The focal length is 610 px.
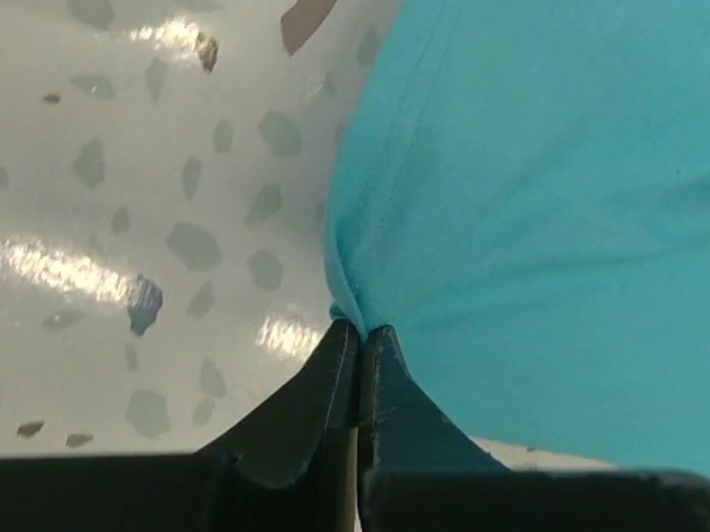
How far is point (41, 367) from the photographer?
0.22m

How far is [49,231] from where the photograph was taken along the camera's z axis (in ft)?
0.70

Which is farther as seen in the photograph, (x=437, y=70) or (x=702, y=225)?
(x=702, y=225)

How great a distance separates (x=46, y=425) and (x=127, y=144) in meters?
0.11

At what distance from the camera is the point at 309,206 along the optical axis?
0.739ft

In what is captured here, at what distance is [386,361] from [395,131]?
11.9cm

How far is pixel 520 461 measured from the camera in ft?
0.85

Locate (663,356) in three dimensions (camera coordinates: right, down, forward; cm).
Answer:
(13.0, 3.8, 24.9)

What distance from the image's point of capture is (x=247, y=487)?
42 millimetres

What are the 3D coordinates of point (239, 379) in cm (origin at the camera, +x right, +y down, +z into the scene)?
(-4.3, 4.3, 23.7)

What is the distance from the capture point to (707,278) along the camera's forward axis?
0.24m

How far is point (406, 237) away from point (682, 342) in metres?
0.13

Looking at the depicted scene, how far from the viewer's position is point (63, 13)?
0.20 m

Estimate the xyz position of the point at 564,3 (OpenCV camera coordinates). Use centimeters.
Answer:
(7.5, -9.4, 20.9)

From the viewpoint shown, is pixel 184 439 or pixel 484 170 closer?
pixel 484 170

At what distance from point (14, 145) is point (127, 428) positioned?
10.8cm

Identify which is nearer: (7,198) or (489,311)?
(7,198)

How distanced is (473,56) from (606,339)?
0.411 ft

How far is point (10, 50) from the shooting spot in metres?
0.20

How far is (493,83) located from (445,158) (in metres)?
0.03

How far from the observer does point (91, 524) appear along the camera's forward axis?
0.03m
